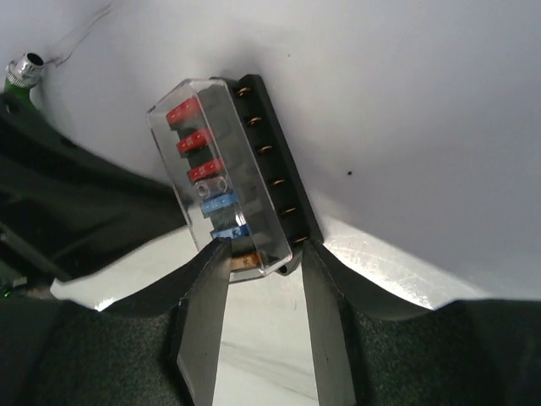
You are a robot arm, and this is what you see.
1. How far is the surface at column 470, row 293 from me, looking through this camera (cm)?
approx. 13.7 cm
2. At what distance from the camera does the surface at column 529, row 46 appear (cm)?
approx. 11.0 cm
3. What's nearer the camera in this picture, the surface at column 314, row 249 or the fuse box located at column 232, row 173?
the surface at column 314, row 249
4. How far away from the viewer does the surface at column 198, row 133 sit (cm)?
approx. 15.2 cm
5. Which is more close to camera, the surface at column 418, row 159 or the surface at column 246, row 344?
the surface at column 418, row 159
6. Report the depth value at the surface at column 262, row 287. In cm, please.
approx. 20.2 cm
